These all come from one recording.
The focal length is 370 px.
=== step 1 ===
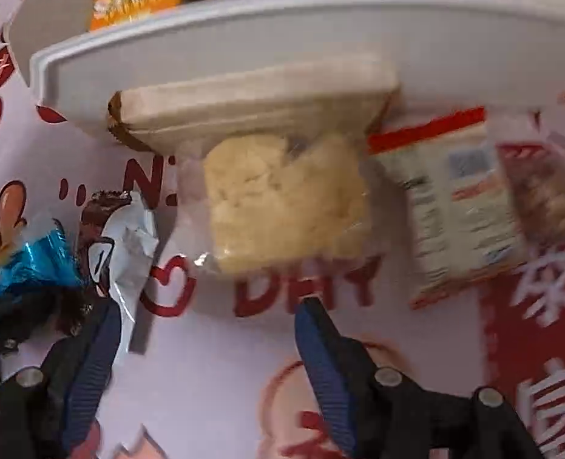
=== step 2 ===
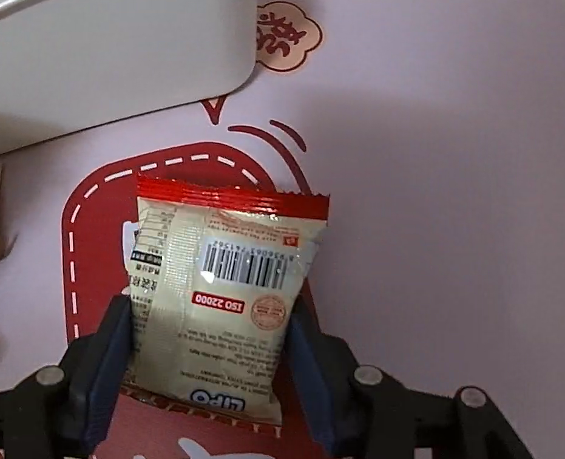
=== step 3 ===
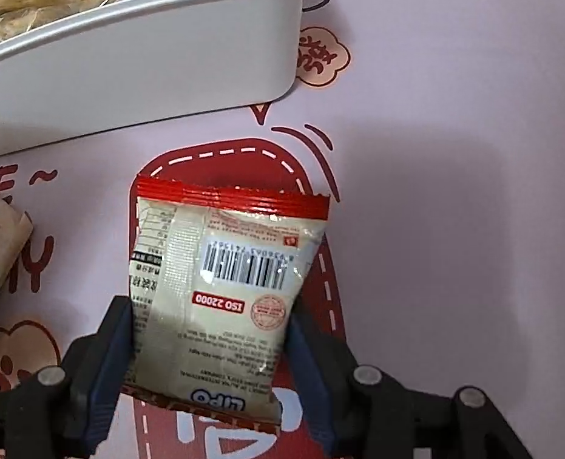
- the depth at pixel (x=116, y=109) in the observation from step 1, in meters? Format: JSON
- {"result_m": 0.136}
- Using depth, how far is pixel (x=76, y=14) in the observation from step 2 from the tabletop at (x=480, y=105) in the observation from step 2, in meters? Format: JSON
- {"result_m": 0.185}
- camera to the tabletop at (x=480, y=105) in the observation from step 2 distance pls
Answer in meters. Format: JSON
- {"result_m": 0.167}
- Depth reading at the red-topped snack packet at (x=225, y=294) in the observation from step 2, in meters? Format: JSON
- {"result_m": 0.113}
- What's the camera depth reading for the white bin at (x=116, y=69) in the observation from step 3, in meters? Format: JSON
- {"result_m": 0.150}
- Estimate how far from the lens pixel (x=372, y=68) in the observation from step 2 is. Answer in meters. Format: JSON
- {"result_m": 0.171}
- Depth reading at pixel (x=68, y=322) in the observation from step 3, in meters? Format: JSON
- {"result_m": 0.159}
